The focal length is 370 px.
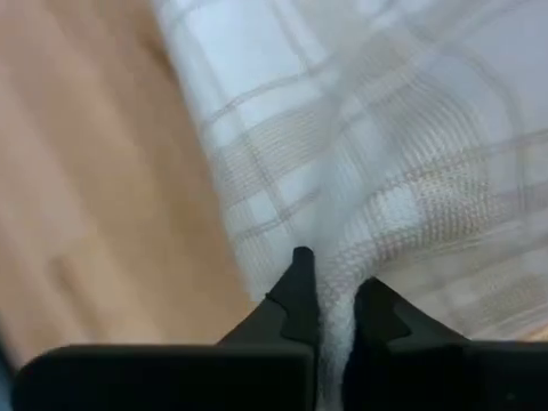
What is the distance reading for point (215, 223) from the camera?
21.0cm

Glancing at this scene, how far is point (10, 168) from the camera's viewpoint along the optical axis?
0.257 meters

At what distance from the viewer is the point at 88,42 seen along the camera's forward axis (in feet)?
0.758

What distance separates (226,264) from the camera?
209mm

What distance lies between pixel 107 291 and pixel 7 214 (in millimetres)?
94

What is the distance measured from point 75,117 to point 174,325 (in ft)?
0.468

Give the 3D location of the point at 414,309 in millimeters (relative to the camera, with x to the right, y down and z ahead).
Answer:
(27, 20, 68)

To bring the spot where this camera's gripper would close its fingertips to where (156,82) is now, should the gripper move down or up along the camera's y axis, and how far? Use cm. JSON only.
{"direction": "up", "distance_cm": 9.0}

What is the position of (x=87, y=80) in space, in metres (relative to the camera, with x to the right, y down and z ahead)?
(-0.114, -0.077, 0.233)

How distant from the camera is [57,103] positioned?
9.49 inches

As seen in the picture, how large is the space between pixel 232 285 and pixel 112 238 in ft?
0.276

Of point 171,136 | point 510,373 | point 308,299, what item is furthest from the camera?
point 171,136

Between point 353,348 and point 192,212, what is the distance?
6.19 inches

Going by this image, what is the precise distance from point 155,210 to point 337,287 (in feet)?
0.540

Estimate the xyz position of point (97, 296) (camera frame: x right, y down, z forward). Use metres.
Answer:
(-0.111, 0.058, 0.240)

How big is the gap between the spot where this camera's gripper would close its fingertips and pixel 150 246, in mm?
148

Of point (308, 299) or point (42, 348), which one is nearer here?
point (308, 299)

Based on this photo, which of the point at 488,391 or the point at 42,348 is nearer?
the point at 488,391

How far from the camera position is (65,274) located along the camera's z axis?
247 mm

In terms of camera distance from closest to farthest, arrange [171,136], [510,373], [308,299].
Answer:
[510,373] → [308,299] → [171,136]

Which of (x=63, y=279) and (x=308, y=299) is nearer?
(x=308, y=299)

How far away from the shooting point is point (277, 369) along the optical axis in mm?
36

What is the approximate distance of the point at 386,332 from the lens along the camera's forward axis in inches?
2.37

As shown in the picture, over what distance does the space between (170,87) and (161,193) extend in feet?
0.200

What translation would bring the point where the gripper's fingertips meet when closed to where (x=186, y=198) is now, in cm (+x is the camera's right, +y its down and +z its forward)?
(-6.7, -2.3, 10.7)

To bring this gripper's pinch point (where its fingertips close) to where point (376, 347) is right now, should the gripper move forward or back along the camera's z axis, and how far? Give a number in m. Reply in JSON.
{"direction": "back", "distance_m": 0.049}

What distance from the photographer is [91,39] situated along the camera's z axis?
9.05 inches
